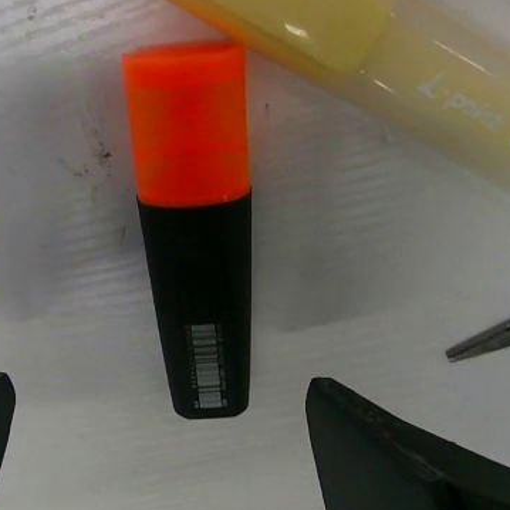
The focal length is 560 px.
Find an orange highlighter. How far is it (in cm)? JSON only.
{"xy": [183, 87], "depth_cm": 11.3}
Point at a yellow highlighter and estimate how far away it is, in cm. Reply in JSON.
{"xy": [358, 33], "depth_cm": 10.8}
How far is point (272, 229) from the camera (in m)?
0.148
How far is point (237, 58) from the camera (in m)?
0.115
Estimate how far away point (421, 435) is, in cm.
9.9
